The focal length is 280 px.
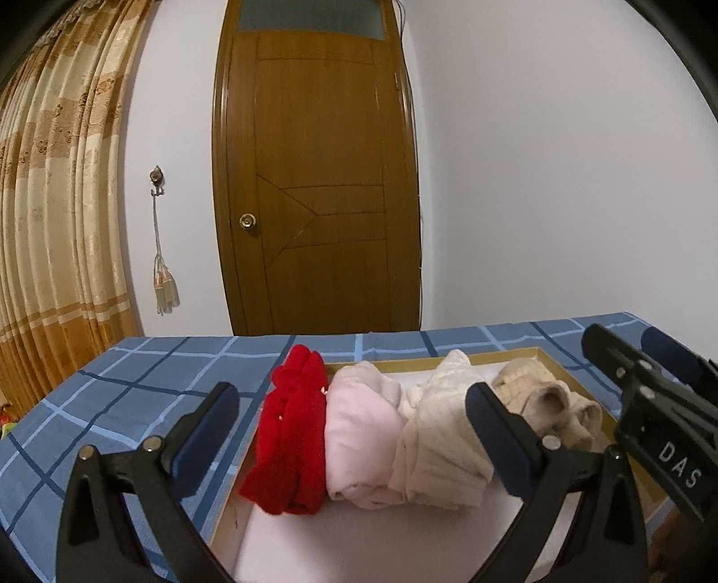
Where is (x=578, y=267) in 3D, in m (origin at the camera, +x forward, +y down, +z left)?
(0.565, -0.106, -0.633)

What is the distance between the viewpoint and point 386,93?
101.2 centimetres

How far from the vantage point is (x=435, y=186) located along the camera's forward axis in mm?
1179

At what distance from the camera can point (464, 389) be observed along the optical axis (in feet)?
0.56

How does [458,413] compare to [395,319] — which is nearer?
[458,413]

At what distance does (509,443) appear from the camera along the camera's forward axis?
0.224 ft

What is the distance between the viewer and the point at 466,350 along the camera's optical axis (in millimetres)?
362

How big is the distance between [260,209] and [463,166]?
0.85 meters

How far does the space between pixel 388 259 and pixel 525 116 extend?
0.87 metres

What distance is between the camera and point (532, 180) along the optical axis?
0.66 meters

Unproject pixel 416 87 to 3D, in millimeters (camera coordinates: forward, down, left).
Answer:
(1039, -1111, -335)

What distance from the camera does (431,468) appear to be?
0.430ft

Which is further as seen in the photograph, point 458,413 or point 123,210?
point 123,210

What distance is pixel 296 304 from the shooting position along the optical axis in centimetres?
117.8

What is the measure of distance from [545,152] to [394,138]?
0.72 m

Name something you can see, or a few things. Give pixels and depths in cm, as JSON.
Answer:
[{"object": "red roll", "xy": [292, 440], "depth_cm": 16.3}]

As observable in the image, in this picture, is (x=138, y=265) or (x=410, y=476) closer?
(x=410, y=476)

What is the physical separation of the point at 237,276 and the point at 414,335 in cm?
87.3
